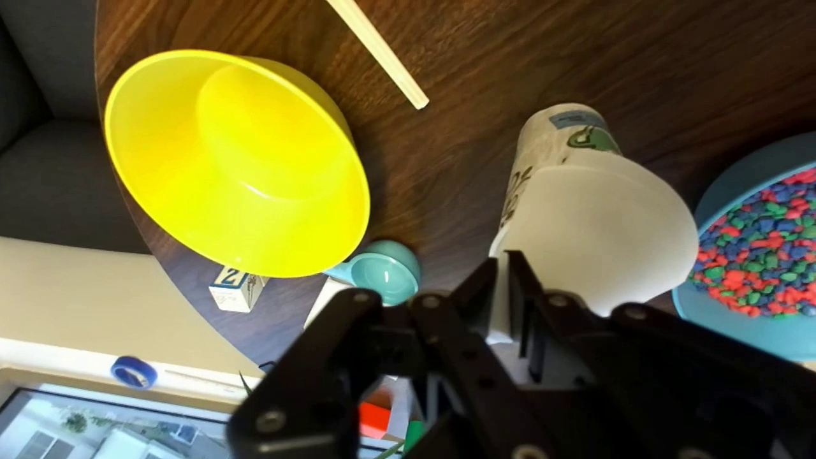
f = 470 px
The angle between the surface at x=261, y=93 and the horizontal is 4 deg.
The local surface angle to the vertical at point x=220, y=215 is 16 deg.
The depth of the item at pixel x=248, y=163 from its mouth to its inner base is 0.064 m.
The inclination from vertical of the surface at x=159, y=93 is 22 deg.
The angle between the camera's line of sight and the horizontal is 48 deg.
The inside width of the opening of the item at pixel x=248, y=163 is 0.166 m.
